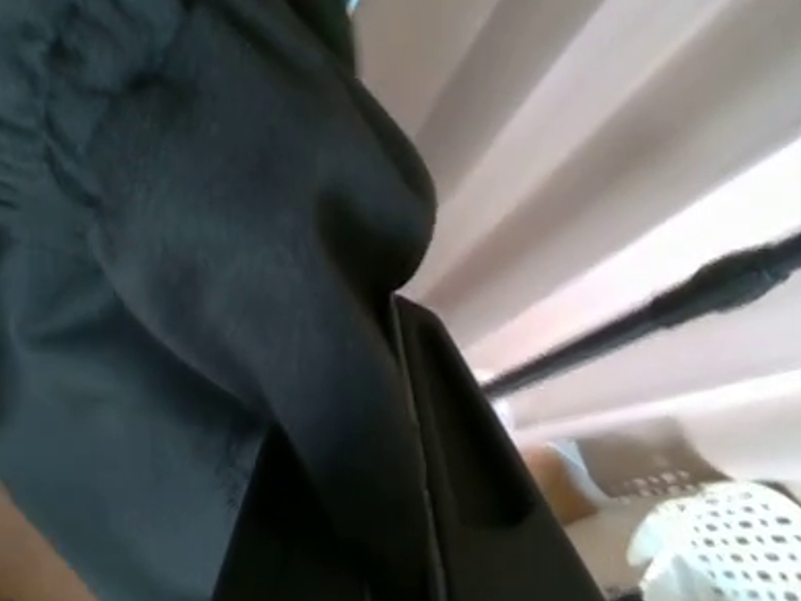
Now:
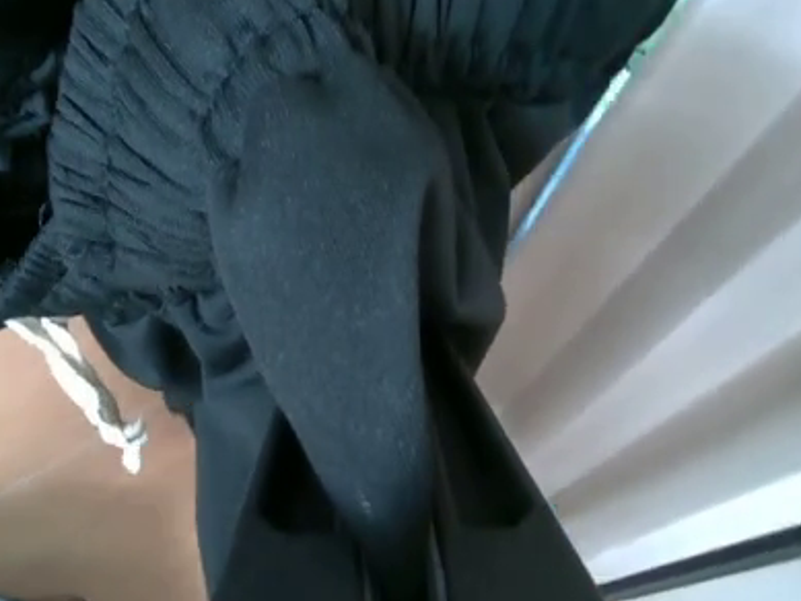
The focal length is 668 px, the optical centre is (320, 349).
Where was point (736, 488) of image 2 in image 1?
[581, 267]
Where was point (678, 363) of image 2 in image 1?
[515, 155]
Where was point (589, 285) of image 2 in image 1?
[417, 87]
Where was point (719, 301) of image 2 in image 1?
[548, 84]
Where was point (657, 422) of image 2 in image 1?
[503, 216]
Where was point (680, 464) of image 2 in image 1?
[529, 252]
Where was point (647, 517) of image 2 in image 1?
[506, 309]
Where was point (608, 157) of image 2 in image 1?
out of view
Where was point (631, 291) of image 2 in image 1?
[459, 86]
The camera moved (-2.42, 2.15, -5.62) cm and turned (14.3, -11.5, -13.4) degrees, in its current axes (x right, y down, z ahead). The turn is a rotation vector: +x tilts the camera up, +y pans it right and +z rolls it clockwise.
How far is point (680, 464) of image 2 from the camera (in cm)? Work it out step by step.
Match in image 1: (529, 252)
Lens distortion: small
Without the rotation = (529, 252) rotated by (-14.3, 11.5, 13.4) degrees = (688, 490)
Shift in y = 490 - 464 = 26 px
Pixels from centre = 490 - 349 = 141 px
Depth = (focal length · move down - pixels from centre · move ahead) / shift = (668 · 2.15 - 141 · (-5.62)) / 26 = (1436.2 - (-792.42)) / 26 = 2228.62 / 26 = 85.7 cm
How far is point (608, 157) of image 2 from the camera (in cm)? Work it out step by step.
Match in image 1: out of view, so can't triangulate
Depth ≈ 66.7 cm
